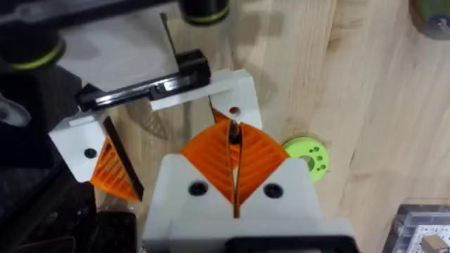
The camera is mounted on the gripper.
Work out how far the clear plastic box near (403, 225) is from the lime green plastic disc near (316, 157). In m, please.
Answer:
About 0.241 meters
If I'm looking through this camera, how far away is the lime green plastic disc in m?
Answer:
About 0.430 meters
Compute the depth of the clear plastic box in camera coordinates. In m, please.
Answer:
About 0.490 meters
